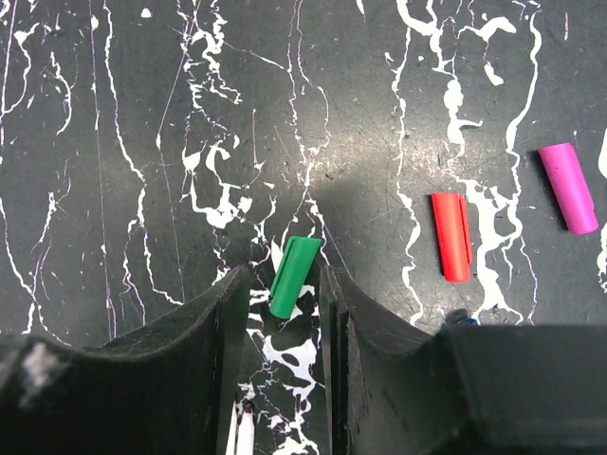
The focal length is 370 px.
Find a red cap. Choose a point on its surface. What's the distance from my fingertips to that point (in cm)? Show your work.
Where the fingertips would meet: at (283, 273), depth ≈ 14.9 cm
Red cap: at (451, 237), depth ≈ 16.8 cm
Forward = object depth - fingertip depth = 16.8 - 14.9 = 1.9 cm
Right of the fingertips ≈ 7.5 cm
Down from the fingertips ≈ -1.4 cm
Straight-line distance = √(forward² + right² + down²) = √(1.9² + 7.5² + (-1.4)²) = 7.9 cm
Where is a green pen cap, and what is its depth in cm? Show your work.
Location: (294, 276)
Edge pixels: (277, 316), (306, 236)
Size in the image = √((306 - 277)² + (316 - 236)²) = 85 px
Actual size ≈ 4.1 cm
Depth = focal length × actual size / size in the image = 370 × 4.1 / 85 = 17.8 cm
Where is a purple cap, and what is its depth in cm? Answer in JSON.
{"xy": [570, 187], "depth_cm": 16.1}
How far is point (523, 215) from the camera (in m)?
0.17
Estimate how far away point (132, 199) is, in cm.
18.9
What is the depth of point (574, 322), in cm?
17.6
